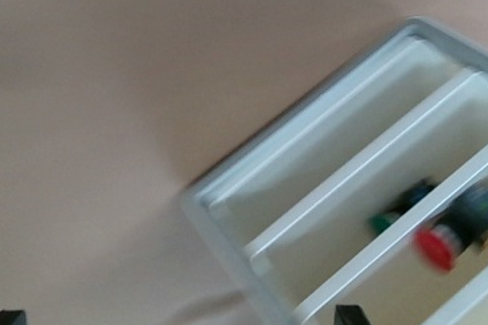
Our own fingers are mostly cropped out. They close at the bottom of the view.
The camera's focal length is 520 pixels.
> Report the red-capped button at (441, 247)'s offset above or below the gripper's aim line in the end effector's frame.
down 55mm
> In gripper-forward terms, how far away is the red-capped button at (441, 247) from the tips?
233mm
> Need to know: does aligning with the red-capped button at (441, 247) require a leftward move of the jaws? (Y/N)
N
